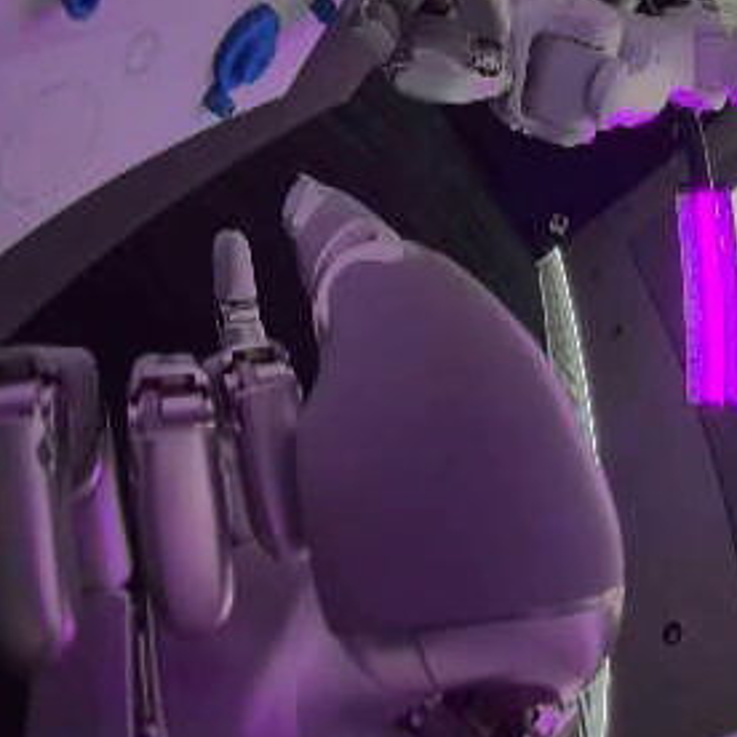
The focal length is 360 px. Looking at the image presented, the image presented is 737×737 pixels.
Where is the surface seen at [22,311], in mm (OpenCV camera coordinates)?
(-263, -28, 192)

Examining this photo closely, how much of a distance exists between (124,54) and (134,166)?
11.4 cm

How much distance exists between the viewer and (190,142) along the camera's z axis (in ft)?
0.92

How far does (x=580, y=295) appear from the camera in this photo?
2262mm

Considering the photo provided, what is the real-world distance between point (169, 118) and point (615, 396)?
2.20 m

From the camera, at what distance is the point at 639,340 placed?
1771 millimetres

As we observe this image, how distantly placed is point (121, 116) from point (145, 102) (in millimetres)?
19

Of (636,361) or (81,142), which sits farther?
(636,361)

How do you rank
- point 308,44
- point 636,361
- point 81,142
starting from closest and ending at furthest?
point 81,142, point 308,44, point 636,361

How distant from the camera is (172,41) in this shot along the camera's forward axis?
148 mm

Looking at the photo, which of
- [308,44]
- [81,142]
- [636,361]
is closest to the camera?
[81,142]

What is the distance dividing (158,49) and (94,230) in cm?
14.8

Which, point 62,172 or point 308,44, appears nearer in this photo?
point 62,172

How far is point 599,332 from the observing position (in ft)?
6.63

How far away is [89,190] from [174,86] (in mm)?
80

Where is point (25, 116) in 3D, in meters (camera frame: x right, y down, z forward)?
(-0.146, -0.084, 0.092)

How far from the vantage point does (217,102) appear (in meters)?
0.23

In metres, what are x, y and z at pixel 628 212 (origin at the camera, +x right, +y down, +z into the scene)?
(1.934, -0.852, 2.167)

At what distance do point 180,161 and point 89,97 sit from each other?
0.582ft

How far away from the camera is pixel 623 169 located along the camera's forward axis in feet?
7.21

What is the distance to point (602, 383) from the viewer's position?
1870mm

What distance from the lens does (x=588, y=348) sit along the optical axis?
204.3 cm

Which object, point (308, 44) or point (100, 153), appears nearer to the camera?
point (100, 153)
